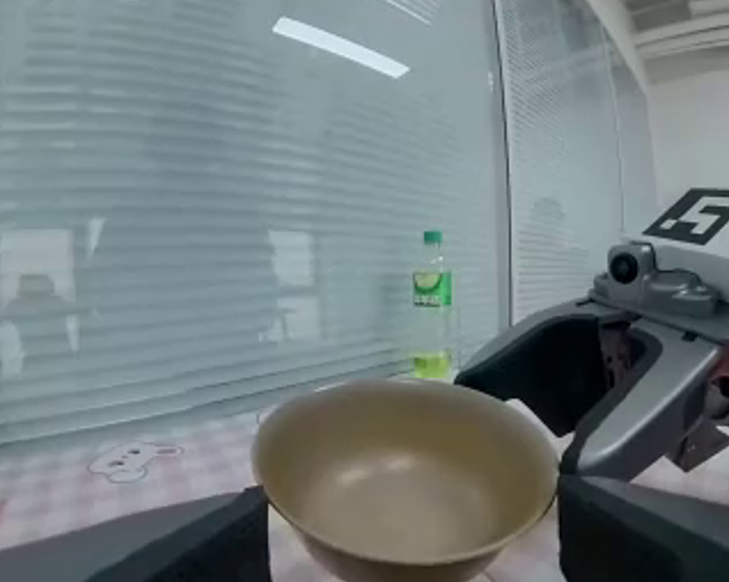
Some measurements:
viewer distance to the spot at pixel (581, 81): 111.7 cm.
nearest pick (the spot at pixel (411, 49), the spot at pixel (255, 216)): The spot at pixel (255, 216).
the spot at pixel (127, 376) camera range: 38.3 cm.
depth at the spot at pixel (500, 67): 77.0 cm.
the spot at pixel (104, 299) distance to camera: 37.0 cm.
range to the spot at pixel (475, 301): 73.9 cm.
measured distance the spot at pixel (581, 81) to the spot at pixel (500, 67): 67.2 cm.
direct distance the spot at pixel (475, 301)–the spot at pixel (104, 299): 66.5 cm.
